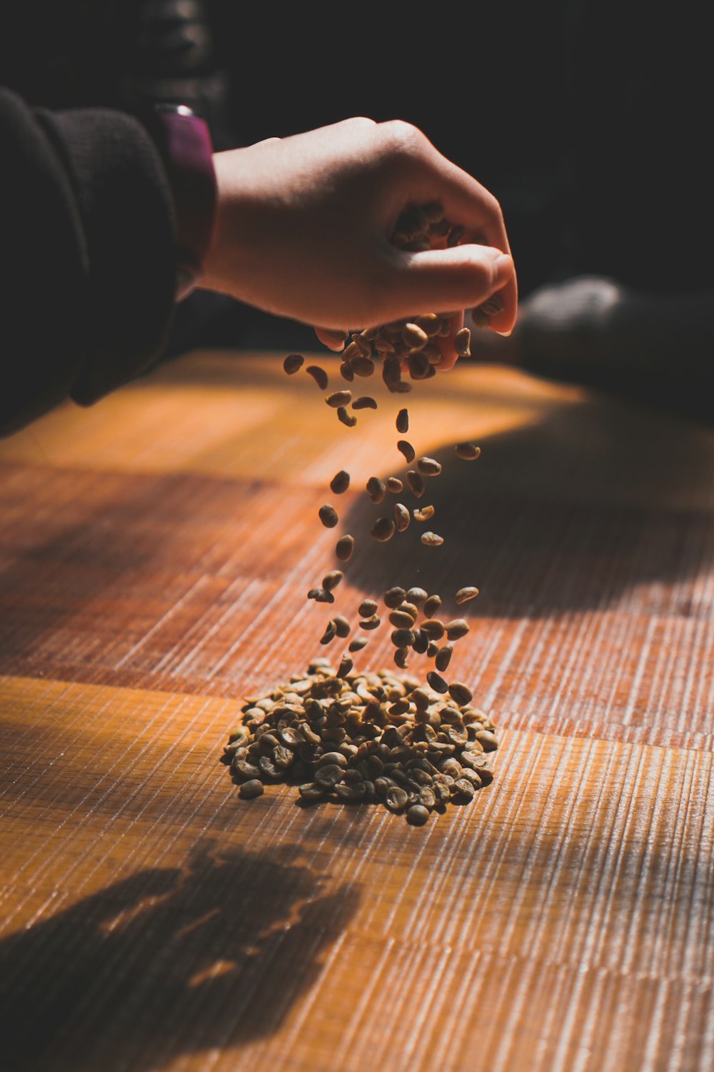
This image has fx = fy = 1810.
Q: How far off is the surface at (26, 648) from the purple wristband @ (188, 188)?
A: 24.4 cm
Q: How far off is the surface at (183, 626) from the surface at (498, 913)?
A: 25.0 cm
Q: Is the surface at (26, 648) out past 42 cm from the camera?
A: Yes
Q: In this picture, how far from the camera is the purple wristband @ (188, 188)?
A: 62.2 cm
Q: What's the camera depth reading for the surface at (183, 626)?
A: 80.1 cm
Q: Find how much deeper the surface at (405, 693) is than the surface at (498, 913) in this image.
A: 11.7 cm
